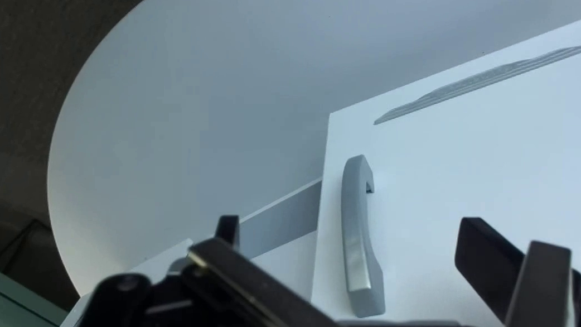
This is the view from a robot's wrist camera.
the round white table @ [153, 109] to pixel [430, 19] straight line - 33.4 cm
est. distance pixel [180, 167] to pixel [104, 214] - 17.0 cm
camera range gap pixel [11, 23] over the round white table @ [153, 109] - 75.1 cm
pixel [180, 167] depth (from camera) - 54.8 cm
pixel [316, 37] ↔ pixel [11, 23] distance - 125.8 cm
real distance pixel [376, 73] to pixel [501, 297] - 34.5 cm
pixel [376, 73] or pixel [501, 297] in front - Pixel [501, 297]
